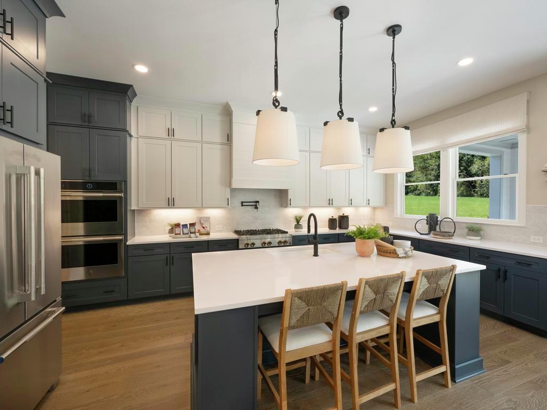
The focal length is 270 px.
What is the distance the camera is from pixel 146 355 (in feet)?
7.98

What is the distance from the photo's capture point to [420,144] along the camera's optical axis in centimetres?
453

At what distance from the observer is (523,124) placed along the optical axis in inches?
121

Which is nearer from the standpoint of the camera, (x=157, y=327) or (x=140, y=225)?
(x=157, y=327)

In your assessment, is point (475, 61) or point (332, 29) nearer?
point (332, 29)

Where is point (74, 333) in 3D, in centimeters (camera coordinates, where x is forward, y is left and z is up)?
(285, 206, -134)

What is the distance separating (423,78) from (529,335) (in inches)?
118

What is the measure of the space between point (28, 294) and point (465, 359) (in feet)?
9.76

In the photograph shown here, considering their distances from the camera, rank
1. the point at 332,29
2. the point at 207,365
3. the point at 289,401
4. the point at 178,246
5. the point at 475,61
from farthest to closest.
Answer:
1. the point at 178,246
2. the point at 475,61
3. the point at 332,29
4. the point at 289,401
5. the point at 207,365

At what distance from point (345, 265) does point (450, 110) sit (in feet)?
11.6

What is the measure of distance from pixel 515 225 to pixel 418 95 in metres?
2.08

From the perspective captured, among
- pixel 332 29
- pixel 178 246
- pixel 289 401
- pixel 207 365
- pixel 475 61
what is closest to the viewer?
pixel 207 365

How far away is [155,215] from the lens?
418cm

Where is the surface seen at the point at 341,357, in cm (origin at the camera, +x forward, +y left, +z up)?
(227, -59, -132)

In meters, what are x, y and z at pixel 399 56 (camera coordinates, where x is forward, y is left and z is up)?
(2.61, -1.27, 1.50)

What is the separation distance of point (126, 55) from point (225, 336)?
2837 mm

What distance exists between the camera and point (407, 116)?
14.7 feet

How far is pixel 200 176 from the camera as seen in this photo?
13.4 ft

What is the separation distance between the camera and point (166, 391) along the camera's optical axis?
1973 mm

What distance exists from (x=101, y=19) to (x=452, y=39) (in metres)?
3.00

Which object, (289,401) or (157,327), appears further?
(157,327)

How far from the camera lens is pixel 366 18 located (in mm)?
2086

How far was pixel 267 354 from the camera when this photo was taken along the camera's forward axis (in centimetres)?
215
